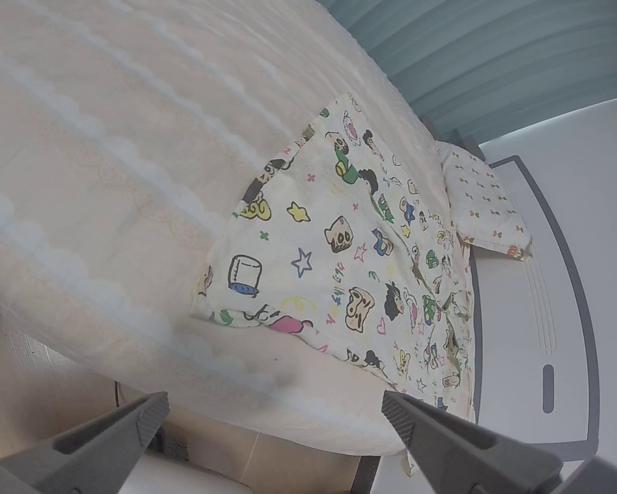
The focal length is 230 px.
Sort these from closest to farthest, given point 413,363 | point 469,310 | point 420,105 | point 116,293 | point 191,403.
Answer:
point 116,293, point 191,403, point 413,363, point 469,310, point 420,105

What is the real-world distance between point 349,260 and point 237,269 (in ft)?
0.393

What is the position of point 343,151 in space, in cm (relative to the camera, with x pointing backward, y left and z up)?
(-31.7, -5.1, 13.2)

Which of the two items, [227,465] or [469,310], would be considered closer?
[227,465]

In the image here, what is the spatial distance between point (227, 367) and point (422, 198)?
61.4 centimetres

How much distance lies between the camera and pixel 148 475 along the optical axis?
0.529ft

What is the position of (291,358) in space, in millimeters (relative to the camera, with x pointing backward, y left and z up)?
(-162, 11, -84)

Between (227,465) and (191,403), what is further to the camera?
(227,465)

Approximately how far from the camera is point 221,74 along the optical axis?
20.6 cm

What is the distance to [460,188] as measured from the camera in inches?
35.76

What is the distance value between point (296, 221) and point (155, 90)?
6.38 inches

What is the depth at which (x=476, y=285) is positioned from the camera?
88.4 centimetres

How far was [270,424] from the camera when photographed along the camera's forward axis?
152 millimetres

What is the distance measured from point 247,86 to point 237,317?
24.3 cm

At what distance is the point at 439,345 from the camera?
0.387 m

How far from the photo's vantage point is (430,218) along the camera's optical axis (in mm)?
505

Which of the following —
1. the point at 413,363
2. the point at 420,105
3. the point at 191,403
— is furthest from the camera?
the point at 420,105

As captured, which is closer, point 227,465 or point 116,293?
point 116,293

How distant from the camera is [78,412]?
0.796 ft

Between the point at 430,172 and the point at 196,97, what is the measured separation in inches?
32.27

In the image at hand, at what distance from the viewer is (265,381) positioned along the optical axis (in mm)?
143

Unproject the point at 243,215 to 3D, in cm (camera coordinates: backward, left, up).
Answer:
(-16.8, 4.8, 2.4)

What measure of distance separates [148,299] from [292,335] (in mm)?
107
